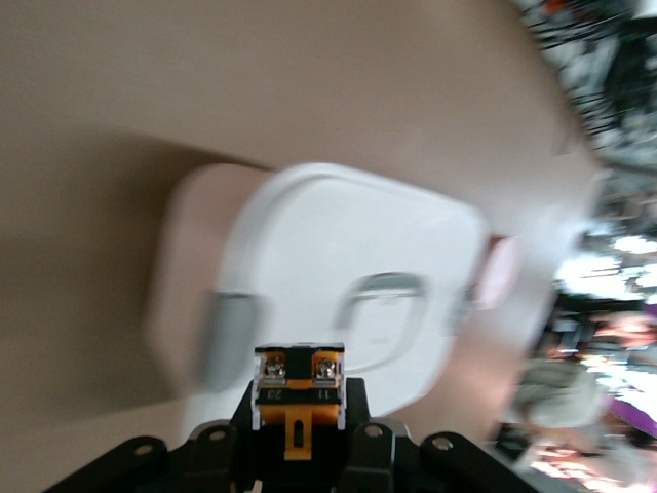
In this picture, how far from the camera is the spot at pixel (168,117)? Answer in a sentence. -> Measured from the camera, the spot at pixel (168,117) is 319mm away.
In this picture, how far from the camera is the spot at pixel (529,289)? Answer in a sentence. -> Measured from the camera, the spot at pixel (529,289) is 1245mm away.
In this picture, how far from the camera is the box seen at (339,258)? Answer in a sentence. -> Measured from the camera, the box seen at (339,258) is 282mm away.
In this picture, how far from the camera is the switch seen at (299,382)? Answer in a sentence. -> Measured from the camera, the switch seen at (299,382) is 127mm away.
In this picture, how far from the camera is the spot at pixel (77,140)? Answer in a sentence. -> Measured from the camera, the spot at pixel (77,140) is 280mm away.
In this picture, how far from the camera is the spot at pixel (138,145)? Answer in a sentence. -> Measured from the camera, the spot at pixel (138,145) is 309mm away.
